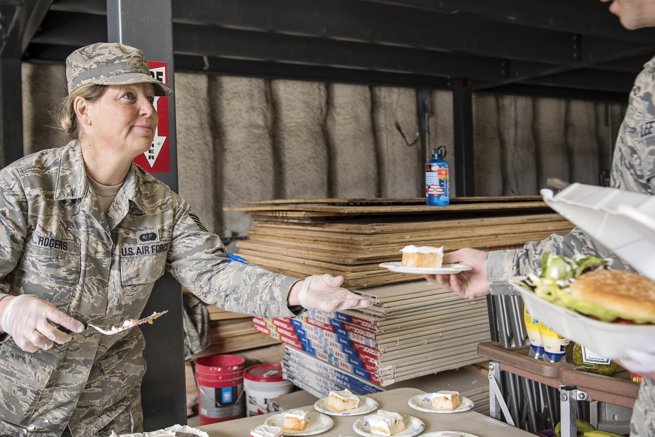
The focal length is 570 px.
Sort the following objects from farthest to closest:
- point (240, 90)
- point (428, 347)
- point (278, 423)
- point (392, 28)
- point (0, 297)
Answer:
point (240, 90)
point (392, 28)
point (428, 347)
point (278, 423)
point (0, 297)

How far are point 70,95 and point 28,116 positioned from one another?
448 cm

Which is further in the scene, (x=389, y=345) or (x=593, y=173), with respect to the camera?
(x=593, y=173)

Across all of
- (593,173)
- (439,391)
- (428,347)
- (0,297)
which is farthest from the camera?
(593,173)

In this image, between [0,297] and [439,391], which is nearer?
[0,297]

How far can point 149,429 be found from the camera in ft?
8.99

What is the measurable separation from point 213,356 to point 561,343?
3418 mm

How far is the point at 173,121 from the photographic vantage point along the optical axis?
9.09ft

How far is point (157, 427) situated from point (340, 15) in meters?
4.09

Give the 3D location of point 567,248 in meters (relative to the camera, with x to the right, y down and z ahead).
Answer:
(0.67, 0.08, 1.67)

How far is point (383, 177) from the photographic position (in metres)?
8.26

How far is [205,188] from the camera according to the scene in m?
6.89

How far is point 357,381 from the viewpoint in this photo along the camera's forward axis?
335 cm

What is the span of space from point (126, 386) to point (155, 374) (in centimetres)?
40

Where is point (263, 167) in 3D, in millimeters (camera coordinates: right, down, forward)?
(-822, -650, 7275)

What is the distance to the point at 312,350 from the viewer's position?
3.67 m

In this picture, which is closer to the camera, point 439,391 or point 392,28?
point 439,391

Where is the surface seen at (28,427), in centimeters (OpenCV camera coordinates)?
(-112, 79, 210)

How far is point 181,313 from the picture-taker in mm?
2835

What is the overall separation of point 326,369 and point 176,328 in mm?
1183

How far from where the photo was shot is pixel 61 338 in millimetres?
1662

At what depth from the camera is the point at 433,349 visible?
3366mm

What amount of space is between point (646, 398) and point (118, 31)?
2.43 m
